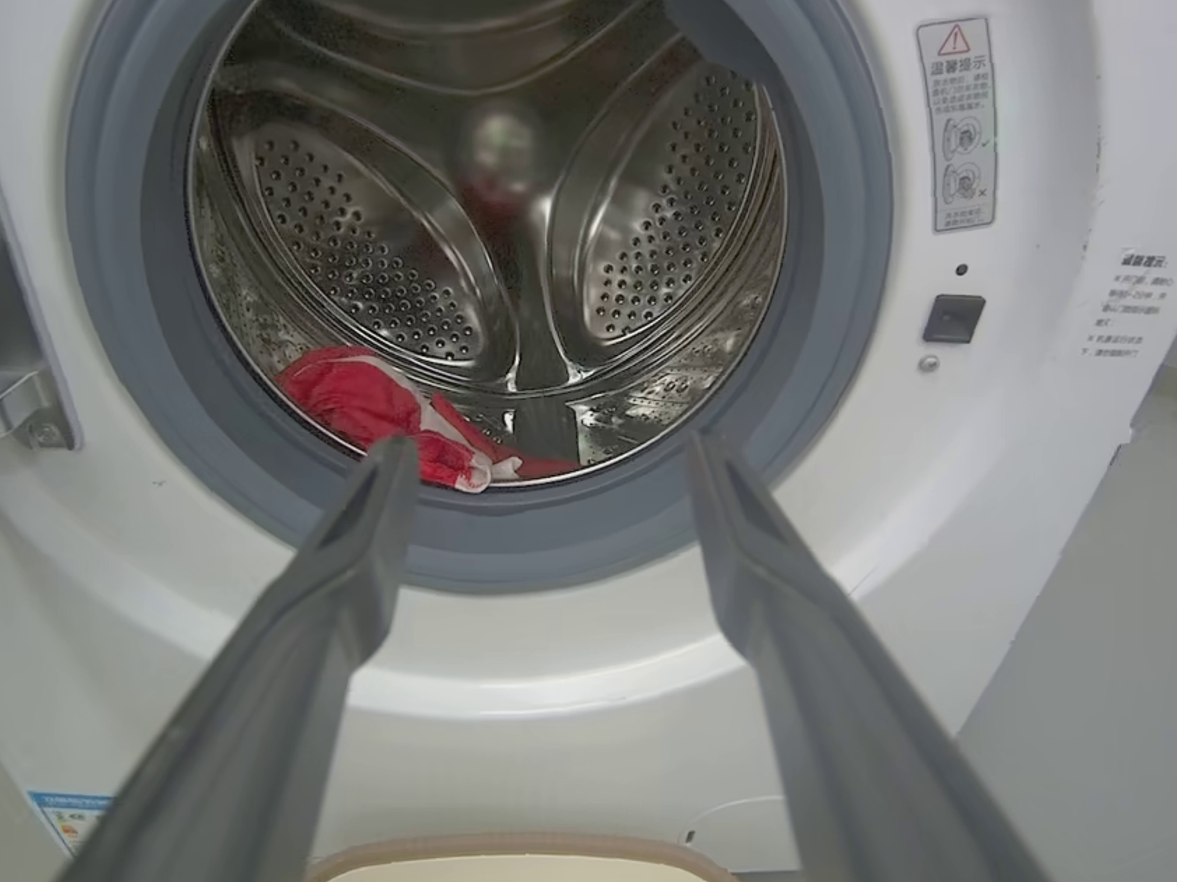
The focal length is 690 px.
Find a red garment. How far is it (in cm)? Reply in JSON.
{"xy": [343, 385], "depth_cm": 46.7}
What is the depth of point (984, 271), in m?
0.294
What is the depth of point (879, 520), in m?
0.357
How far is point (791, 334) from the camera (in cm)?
32.4
